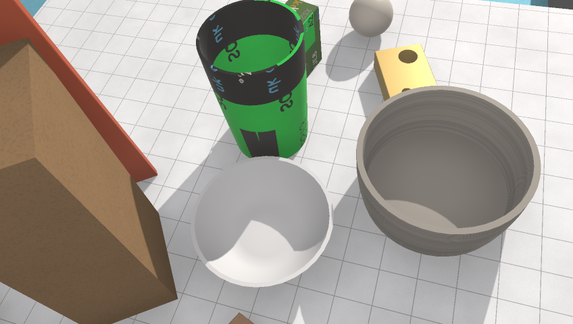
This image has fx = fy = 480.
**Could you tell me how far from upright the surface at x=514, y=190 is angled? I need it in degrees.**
8°

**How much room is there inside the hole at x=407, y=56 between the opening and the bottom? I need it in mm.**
15 millimeters

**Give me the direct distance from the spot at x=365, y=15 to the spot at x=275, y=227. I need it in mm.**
219 millimeters

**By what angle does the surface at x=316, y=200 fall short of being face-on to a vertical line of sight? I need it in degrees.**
56°

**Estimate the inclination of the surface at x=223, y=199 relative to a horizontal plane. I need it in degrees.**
50°

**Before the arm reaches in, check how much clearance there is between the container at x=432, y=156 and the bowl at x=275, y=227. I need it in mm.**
23 millimeters

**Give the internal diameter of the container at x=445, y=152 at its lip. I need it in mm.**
116 millimeters

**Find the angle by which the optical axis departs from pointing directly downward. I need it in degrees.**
33°

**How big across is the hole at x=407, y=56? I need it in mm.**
17 millimeters

